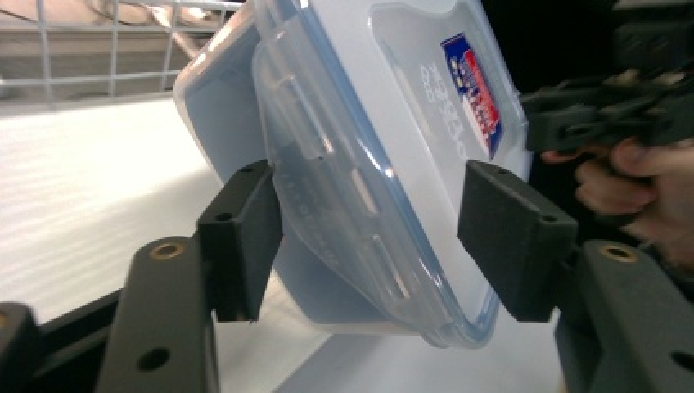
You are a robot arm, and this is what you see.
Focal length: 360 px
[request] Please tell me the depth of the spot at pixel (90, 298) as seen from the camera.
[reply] 27.6 cm
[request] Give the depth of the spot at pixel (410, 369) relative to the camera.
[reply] 38.7 cm
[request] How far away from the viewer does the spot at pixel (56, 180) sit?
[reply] 32.9 cm
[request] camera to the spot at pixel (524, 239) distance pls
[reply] 7.9 cm
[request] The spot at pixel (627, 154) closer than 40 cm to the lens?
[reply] yes
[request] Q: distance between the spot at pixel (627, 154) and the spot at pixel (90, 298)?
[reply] 40.3 cm
